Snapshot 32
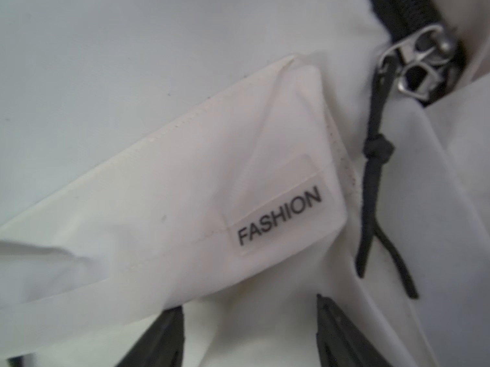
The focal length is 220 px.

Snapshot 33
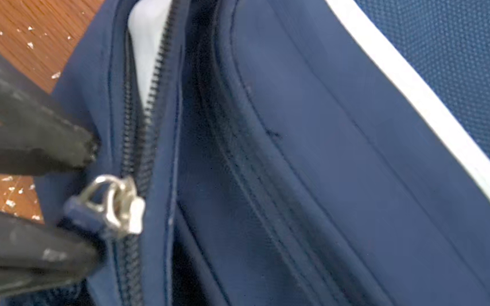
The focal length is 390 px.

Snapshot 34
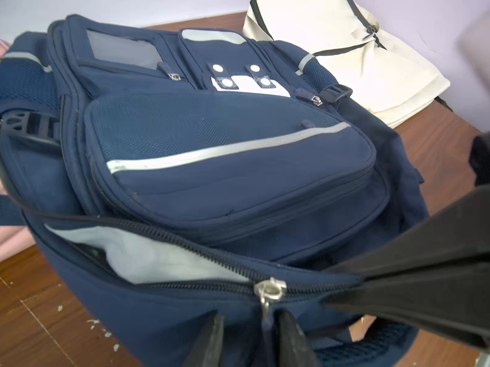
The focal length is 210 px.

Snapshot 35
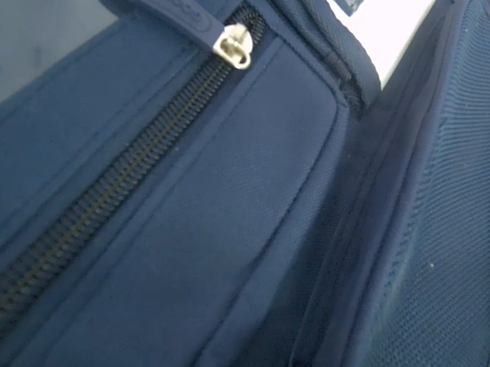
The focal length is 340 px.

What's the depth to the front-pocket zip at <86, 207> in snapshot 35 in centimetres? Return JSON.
{"answer_cm": 9.1}

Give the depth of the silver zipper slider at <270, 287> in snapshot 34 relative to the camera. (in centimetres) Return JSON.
{"answer_cm": 8.2}

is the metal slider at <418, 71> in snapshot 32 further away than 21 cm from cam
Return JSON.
{"answer": false}

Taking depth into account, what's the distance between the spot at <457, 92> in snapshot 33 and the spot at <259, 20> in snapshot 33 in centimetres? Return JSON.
{"answer_cm": 7.3}

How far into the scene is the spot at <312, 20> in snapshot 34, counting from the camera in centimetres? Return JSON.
{"answer_cm": 40.6}

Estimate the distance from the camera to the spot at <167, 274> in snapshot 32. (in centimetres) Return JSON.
{"answer_cm": 10.2}

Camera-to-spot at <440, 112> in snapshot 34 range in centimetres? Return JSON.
{"answer_cm": 40.1}

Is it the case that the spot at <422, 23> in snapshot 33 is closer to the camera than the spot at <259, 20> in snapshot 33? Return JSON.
{"answer": false}

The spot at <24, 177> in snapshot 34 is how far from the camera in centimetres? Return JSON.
{"answer_cm": 12.6}

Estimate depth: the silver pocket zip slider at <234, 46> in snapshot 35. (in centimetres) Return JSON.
{"answer_cm": 11.5}

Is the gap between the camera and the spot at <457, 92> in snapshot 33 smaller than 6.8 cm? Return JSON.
{"answer": false}

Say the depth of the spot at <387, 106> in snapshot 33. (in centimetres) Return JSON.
{"answer_cm": 14.9}

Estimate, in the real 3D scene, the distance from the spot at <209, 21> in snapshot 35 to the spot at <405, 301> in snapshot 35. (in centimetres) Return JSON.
{"answer_cm": 10.5}

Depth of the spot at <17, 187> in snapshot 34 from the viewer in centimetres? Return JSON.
{"answer_cm": 12.0}

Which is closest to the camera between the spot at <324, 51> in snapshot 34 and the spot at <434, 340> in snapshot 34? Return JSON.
{"answer": "spot at <434, 340> in snapshot 34"}

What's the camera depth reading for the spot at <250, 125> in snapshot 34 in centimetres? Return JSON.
{"answer_cm": 18.4}

